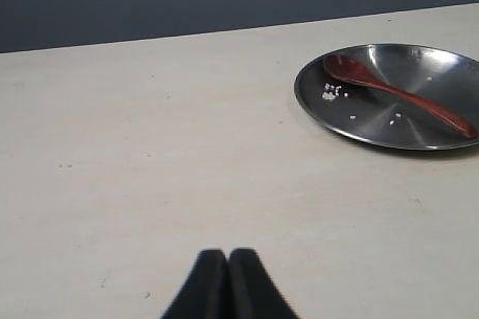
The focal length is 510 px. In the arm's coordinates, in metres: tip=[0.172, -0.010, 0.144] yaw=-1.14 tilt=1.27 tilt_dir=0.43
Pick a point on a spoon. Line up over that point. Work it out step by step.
Spoon: pixel (401, 95)
Where the gripper would land: below the picture
Gap right in the picture ~ 0.163 m
Gap up in the picture ~ 0.333 m
Picture right, in the arm's axes = (cos(yaw), sin(yaw)) = (cos(-1.14), sin(-1.14)) = (0.418, -0.909)
Picture up, in the arm's axes = (-sin(yaw), cos(yaw)) = (0.909, 0.418)
Move = gap right * picture right + gap up * picture up = 0.163 * (0.418, -0.909) + 0.333 * (0.909, 0.418) = (0.371, -0.009) m
New position = tip + move = (0.172, -0.010) + (0.371, -0.009) = (0.543, -0.019) m
Distance to move = sqrt(0.371**2 + (-0.009)**2) = 0.371 m
Lined up before the move (within 0.02 m)? 0.371 >= 0.02, so no
